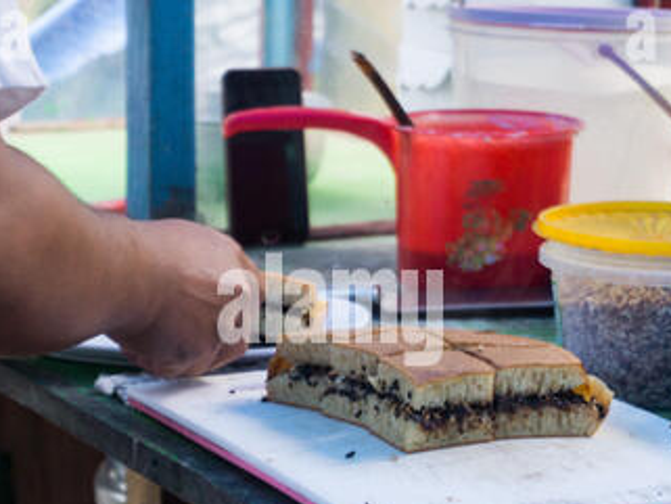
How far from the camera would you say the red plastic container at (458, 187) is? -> 58.2 in.
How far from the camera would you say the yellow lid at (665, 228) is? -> 52.9 in.
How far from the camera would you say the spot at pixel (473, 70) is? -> 64.8 in.
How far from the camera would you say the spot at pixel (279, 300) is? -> 52.4 in.
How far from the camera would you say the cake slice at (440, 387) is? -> 45.8 in.
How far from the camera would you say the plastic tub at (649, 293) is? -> 49.4 in.
